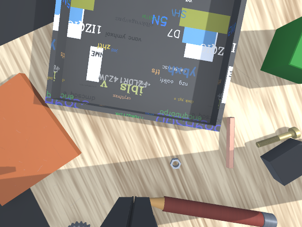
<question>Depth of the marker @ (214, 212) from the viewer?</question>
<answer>19.5 centimeters</answer>
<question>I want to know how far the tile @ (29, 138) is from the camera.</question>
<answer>19.2 centimeters</answer>
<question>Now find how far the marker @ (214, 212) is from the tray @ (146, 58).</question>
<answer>16.6 centimeters</answer>
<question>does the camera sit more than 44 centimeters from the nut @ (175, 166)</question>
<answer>no</answer>
